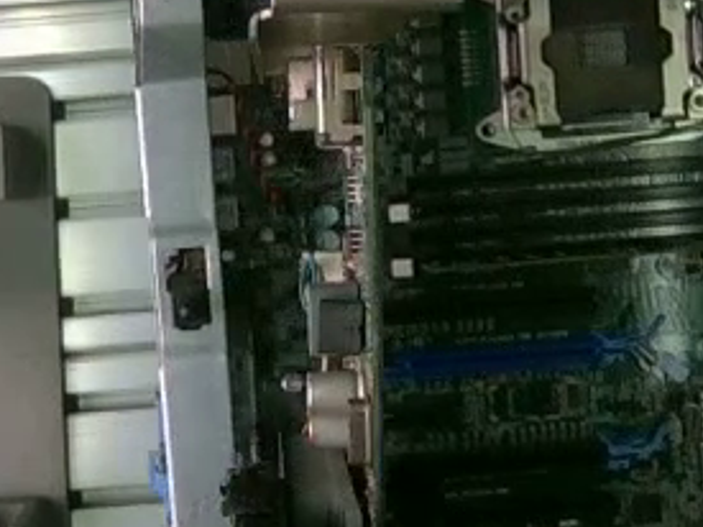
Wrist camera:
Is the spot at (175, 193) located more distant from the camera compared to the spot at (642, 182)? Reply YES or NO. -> NO
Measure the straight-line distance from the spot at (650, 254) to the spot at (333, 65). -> 11.3 inches
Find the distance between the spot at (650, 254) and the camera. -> 15.8 inches
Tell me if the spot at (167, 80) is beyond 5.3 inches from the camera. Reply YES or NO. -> YES
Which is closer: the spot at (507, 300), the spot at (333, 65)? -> the spot at (333, 65)
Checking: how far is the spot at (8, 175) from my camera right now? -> 14.2 inches
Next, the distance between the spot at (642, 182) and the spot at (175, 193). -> 8.8 inches
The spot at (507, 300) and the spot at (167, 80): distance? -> 8.0 inches
